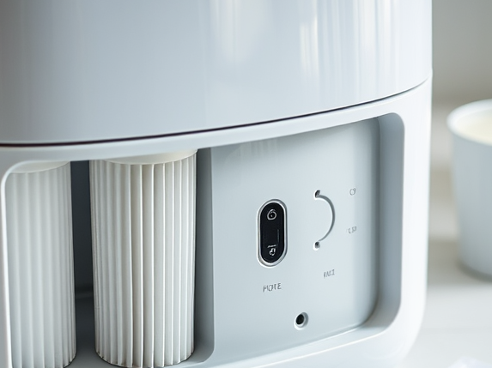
Could you tell me how far apart the recessed compartment seen at x=236, y=245 and the ribbed filter seen at x=39, y=268 really are? Use centimetres. Just the number.
9
The white pleated filter cartridge seen at x=144, y=258: how long? Use centimetres. Just the number.
9
I'm about to grab the white pleated filter cartridge seen at x=144, y=258. How wide is it? Use centimetres. Just the number.
4
